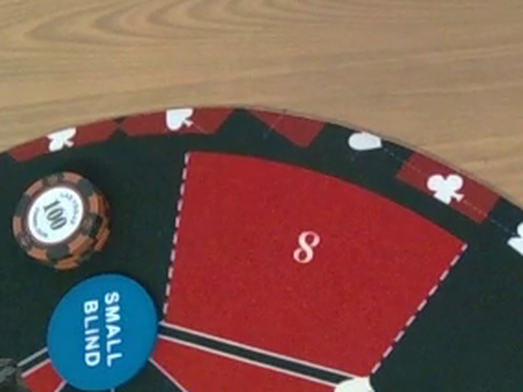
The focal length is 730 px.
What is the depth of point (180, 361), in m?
0.30
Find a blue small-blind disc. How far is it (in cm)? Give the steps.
Position in the image: (104, 322)
Edge pixels: (60, 374), (145, 289)
Apparent span = sqrt((145 - 60)**2 + (374 - 289)**2) = 120 px
Physical span ~ 4.8 cm
Depth = focal length * physical span / apparent span = 730 * 4.8 / 120 = 29.2 cm
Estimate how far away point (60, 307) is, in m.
0.31
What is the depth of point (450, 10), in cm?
35.1
